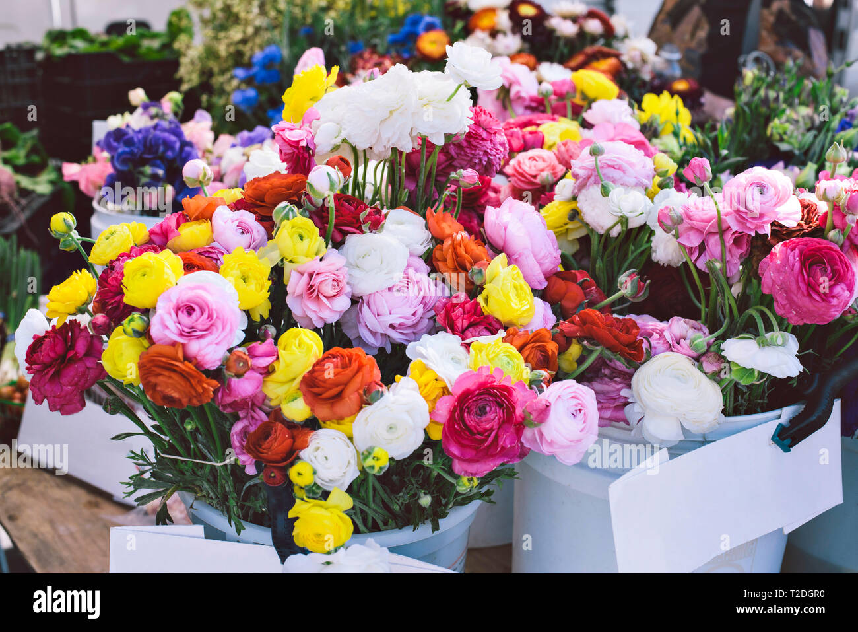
Compute the depth of the pale pink ranunculus near (523, 240) in camera coordinates. I need it in centimeters. 99.9 centimeters
From the viewpoint of this shot, is the white plastic bucket near (394, 538) under 200 centimeters away? Reply YES or NO. YES
How far apart, point to point, are the paper sign near (723, 497) and the pink rose-like bloom near (483, 421) in centimeters? 28.7 centimeters
Of the spot at (24, 529) and the pink rose-like bloom near (483, 421), is the latter farther from the camera? Reply YES or NO. NO
